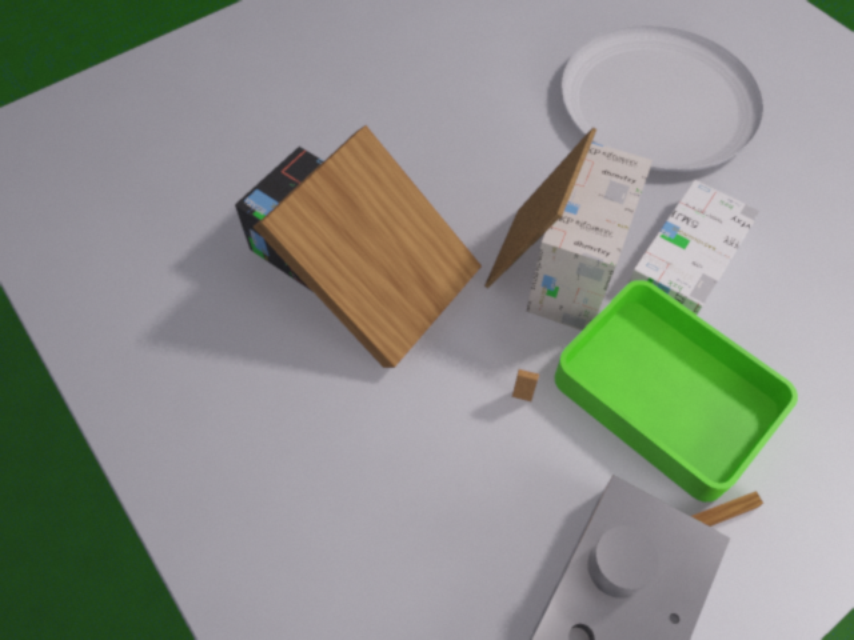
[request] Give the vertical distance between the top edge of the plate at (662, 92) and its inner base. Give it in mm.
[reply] 19
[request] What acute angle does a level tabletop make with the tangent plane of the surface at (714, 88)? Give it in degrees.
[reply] 0
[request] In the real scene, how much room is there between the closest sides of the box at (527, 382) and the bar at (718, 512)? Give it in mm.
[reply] 178
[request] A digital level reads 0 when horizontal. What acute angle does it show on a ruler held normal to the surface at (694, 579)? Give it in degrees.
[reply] 90
